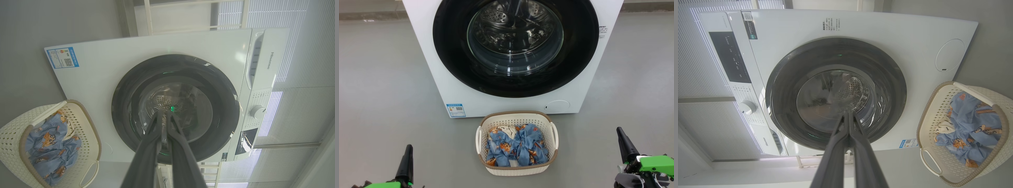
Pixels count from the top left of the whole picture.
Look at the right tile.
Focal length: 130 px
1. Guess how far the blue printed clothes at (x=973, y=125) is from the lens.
Depth: 32.9 cm.
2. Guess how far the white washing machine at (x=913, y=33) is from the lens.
Depth: 38.0 cm.
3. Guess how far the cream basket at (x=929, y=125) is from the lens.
Depth: 50.7 cm.
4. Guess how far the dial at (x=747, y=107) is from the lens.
Depth: 45.6 cm.
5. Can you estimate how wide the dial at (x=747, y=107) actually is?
About 5.3 cm.
